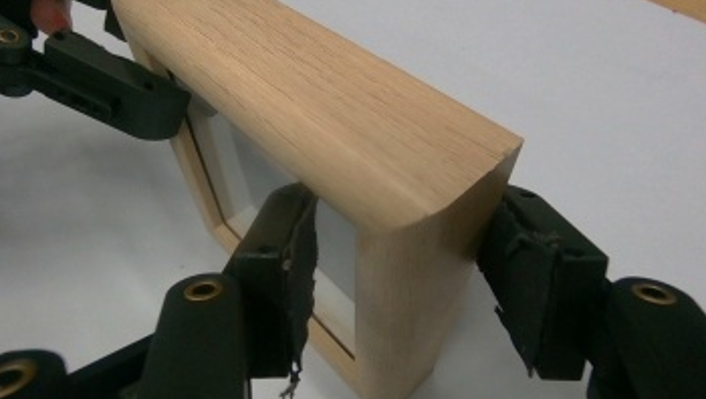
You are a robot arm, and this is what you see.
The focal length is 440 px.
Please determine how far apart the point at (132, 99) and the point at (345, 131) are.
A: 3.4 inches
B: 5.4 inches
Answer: A
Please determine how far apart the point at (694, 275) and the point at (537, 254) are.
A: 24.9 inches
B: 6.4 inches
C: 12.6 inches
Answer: B
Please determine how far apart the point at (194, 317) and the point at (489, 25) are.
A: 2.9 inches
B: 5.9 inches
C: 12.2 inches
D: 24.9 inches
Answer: C
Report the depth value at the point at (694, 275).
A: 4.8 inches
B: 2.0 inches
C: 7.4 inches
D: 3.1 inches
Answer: C
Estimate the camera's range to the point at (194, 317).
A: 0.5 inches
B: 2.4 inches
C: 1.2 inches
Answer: B
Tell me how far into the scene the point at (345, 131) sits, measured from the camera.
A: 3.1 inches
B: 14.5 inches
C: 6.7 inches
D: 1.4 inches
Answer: A
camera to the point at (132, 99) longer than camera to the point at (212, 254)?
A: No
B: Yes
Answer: A
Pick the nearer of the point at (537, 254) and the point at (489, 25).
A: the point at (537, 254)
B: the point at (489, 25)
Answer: A
